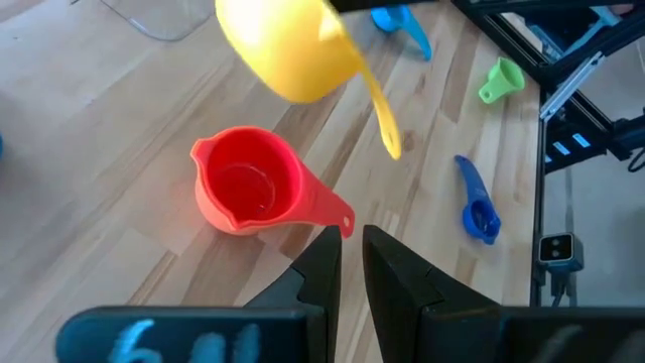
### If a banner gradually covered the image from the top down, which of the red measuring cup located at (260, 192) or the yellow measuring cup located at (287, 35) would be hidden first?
the yellow measuring cup

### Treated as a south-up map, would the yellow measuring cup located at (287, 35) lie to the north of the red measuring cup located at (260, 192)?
no

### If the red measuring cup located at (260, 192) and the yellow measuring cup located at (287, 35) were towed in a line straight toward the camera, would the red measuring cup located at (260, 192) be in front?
no

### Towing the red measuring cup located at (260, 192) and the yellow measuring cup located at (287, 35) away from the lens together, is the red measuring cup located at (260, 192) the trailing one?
no

